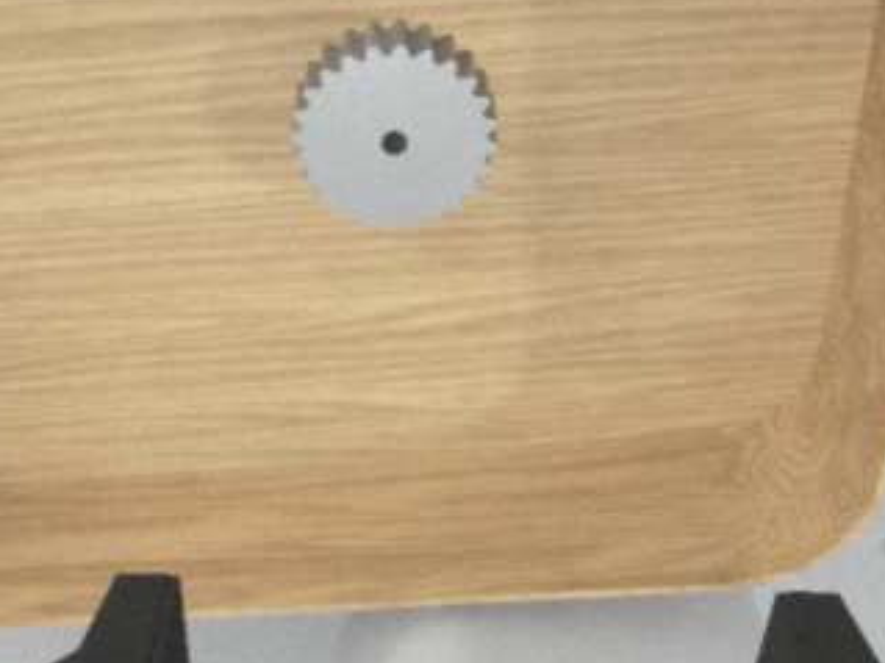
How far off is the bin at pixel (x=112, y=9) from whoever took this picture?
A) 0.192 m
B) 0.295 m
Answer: B) 0.295 m
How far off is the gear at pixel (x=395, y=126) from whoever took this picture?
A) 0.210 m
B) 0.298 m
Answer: B) 0.298 m
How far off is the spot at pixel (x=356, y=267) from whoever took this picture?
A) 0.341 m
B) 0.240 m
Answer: A) 0.341 m
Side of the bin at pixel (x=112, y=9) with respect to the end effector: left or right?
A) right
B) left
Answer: B) left
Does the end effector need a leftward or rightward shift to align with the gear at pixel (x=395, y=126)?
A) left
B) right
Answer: A) left
